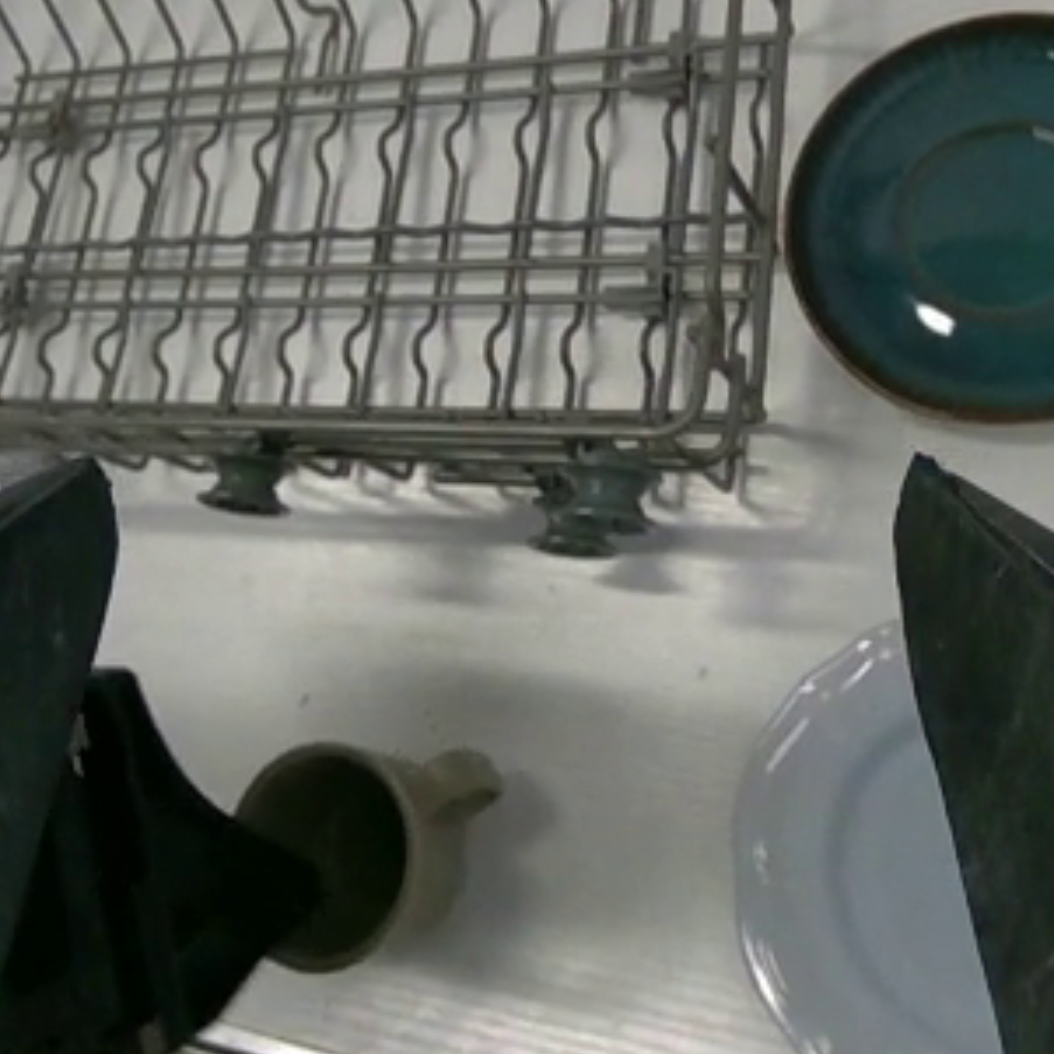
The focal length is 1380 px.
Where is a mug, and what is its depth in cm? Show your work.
Location: (365, 817)
Edges: (355, 748), (403, 941)
Size in pixels = sqrt((403 - 355)**2 + (941 - 748)**2) = 199 px
True size ~ 6.0 cm
Depth = focal length * true size / size in pixels = 1380 * 6.0 / 199 = 41.6 cm
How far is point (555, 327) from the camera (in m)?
0.496
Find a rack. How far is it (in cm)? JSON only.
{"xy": [344, 145], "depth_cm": 55.9}
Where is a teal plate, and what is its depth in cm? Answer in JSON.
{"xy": [1020, 204], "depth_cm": 44.5}
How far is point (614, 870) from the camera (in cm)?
43.2
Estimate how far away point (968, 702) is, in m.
0.123
